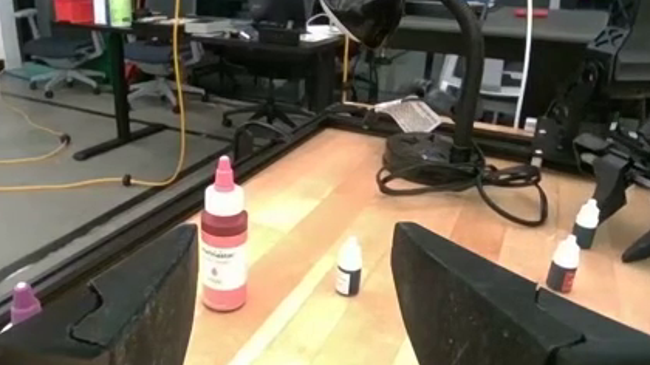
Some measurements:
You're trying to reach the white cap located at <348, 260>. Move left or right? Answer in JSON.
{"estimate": "right"}
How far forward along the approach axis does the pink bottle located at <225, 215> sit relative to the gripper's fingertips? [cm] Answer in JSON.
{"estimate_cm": 22.3}
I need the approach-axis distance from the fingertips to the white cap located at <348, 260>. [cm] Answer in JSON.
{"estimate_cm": 24.9}
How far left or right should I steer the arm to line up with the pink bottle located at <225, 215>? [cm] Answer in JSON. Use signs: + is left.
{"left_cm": 3.2}
